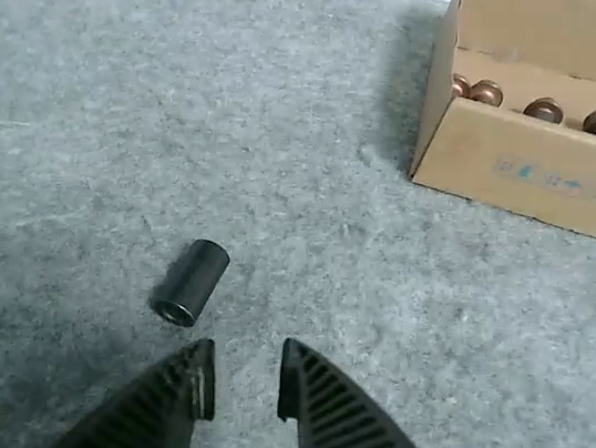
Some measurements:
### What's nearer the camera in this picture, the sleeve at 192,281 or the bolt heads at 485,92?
The sleeve.

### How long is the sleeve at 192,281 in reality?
3.8 cm.

